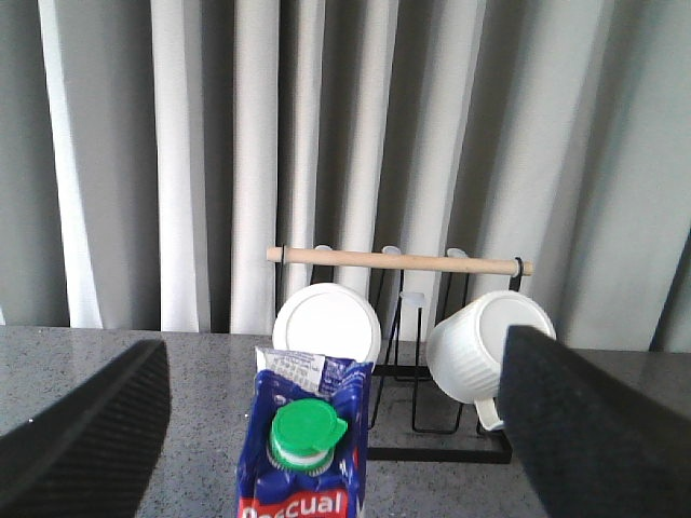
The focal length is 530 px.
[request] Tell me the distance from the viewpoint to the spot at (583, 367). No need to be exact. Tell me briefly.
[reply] Estimated at 9 cm.
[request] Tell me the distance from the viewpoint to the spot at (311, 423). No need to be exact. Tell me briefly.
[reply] Estimated at 25 cm.
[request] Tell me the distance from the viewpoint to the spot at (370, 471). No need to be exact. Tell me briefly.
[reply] Estimated at 48 cm.
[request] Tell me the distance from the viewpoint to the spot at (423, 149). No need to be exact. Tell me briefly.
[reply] Estimated at 59 cm.
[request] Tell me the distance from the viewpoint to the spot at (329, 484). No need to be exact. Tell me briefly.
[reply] Estimated at 24 cm.
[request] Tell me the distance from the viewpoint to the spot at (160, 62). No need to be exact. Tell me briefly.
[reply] Estimated at 54 cm.
